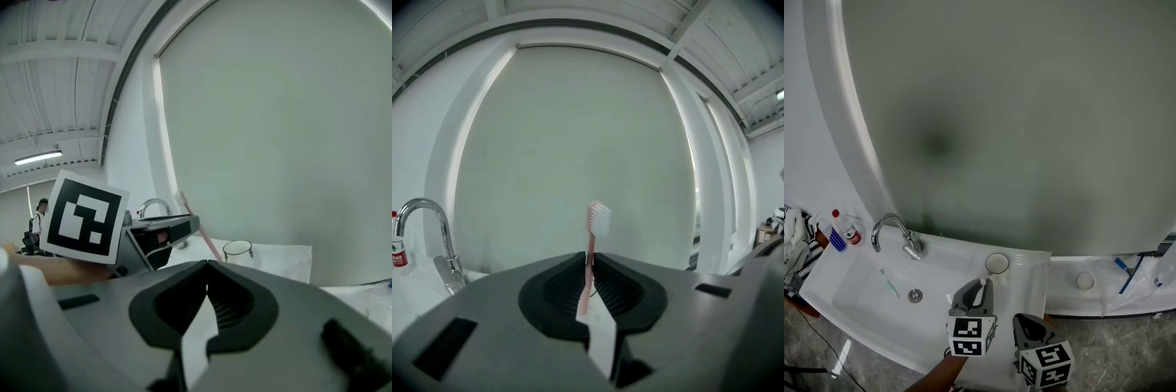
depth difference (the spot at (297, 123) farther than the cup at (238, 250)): 2.2 inches
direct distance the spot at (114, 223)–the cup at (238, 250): 10.8 inches
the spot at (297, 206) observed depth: 15.1 inches
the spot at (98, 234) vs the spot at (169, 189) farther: the spot at (169, 189)
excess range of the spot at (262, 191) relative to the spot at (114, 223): 15.3 inches
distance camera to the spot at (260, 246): 12.6 inches
